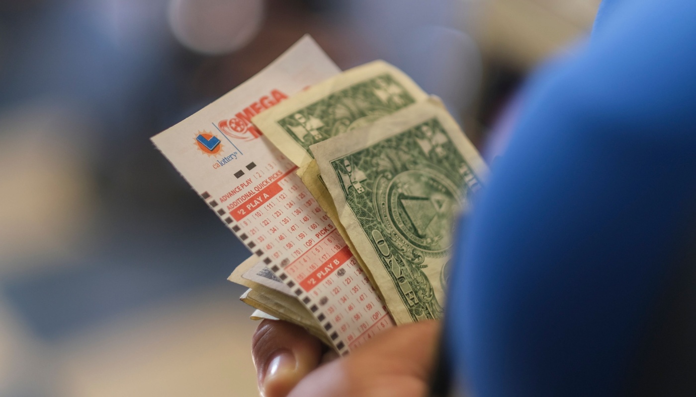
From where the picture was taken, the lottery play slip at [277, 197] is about twenty-one centimetres away.
